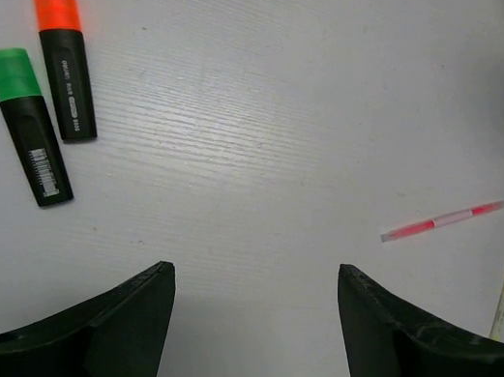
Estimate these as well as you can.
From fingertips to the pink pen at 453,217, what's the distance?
It measures 11.9 inches.
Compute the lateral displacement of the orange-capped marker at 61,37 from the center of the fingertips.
Roughly 5.4 inches to the left for the orange-capped marker at 61,37.
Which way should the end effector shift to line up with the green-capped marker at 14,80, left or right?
From what I can see, left.
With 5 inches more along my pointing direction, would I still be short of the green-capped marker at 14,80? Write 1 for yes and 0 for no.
1
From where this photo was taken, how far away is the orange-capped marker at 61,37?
Maybe 10.0 inches.
